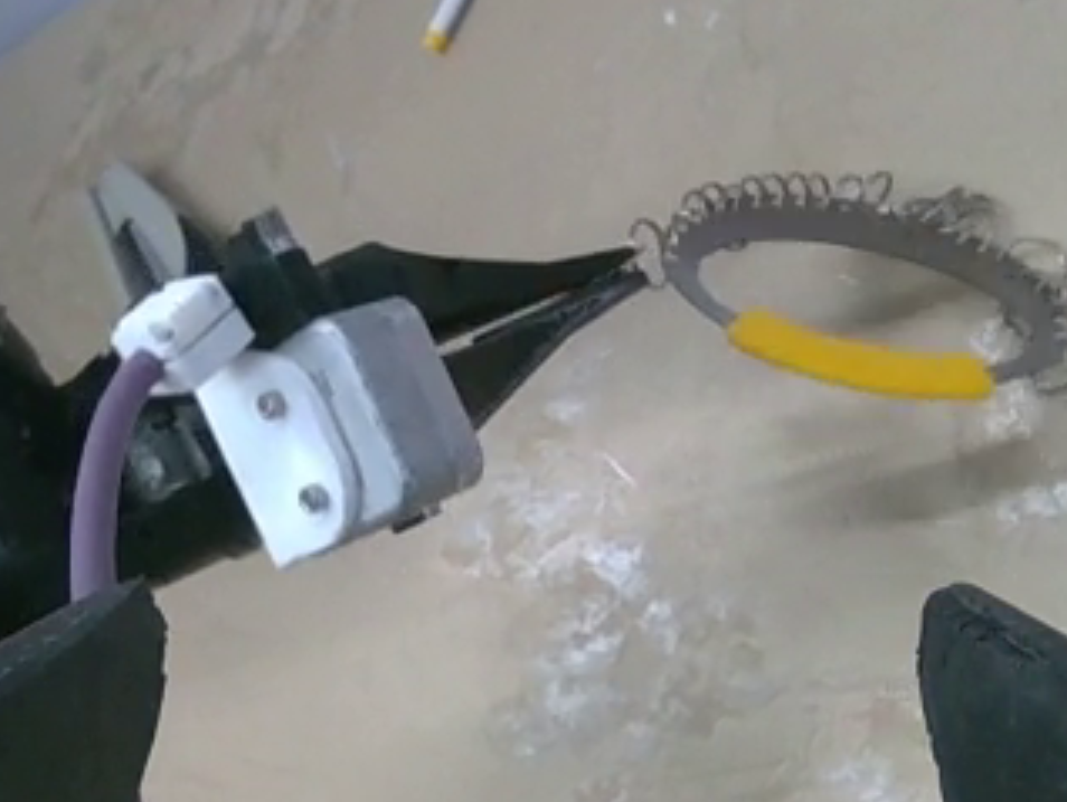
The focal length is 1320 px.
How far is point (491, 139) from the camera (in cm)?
60.3
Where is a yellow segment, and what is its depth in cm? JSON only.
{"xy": [843, 364], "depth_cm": 39.0}
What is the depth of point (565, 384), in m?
0.546
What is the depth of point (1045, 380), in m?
0.430
